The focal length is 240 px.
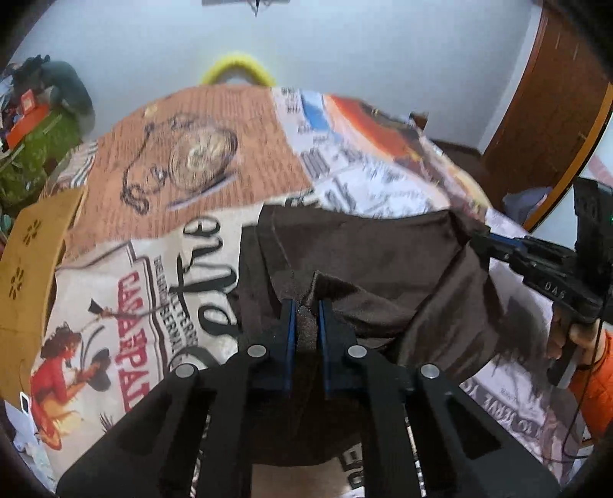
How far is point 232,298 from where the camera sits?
196mm

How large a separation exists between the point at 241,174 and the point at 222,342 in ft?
0.76

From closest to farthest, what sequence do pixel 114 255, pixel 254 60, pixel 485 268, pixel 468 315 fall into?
pixel 468 315 → pixel 485 268 → pixel 114 255 → pixel 254 60

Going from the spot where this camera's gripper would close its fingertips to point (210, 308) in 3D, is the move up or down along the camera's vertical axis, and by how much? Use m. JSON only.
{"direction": "down", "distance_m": 0.021}

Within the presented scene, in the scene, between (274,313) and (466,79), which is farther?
(466,79)

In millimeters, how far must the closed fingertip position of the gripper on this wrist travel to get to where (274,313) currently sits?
30

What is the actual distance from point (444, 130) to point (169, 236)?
1976mm

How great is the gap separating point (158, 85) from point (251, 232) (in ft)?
4.05

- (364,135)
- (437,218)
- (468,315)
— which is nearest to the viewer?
(468,315)

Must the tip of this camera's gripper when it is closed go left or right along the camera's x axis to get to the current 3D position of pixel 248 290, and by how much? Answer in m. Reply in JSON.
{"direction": "left", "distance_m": 0.043}

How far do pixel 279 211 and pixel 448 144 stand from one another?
207.0 cm

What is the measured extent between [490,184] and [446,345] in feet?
6.99

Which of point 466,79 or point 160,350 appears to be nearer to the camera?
point 160,350

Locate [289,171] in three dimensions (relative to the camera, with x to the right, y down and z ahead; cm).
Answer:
(-2.5, -10.5, 31.6)

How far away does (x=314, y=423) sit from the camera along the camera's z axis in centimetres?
9.6

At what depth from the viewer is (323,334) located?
0.312 feet

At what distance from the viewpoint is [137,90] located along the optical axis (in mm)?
765

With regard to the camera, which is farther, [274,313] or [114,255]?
[114,255]

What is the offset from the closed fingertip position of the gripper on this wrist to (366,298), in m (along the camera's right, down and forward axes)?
(0.040, 0.000, 0.022)

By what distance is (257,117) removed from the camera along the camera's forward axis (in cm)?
39.4

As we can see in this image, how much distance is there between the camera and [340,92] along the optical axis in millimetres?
1131

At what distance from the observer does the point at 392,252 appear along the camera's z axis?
19.0 cm

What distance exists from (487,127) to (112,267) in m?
2.56

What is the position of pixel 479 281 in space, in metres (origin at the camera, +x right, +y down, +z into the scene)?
(0.159, 0.032, 0.172)

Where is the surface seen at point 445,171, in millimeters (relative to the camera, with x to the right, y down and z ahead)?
(295, -160, 418)

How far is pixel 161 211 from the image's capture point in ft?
0.98

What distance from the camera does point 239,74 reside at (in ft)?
3.00
